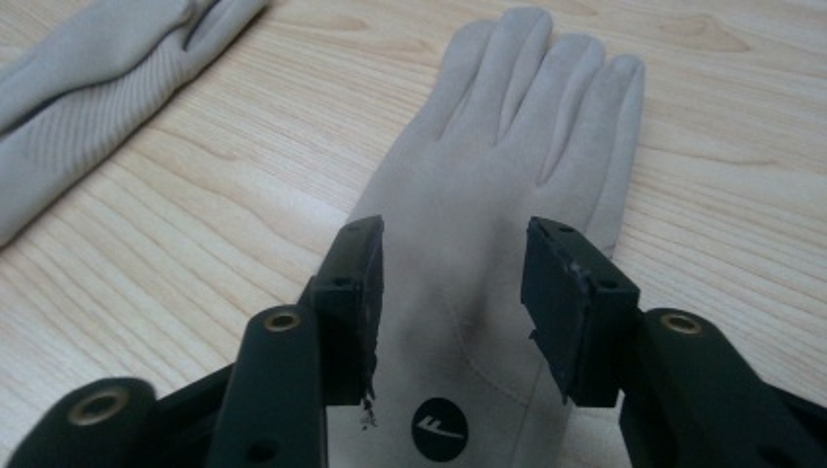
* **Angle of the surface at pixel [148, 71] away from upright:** 76°
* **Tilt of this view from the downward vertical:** 28°
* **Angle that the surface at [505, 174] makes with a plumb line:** 86°
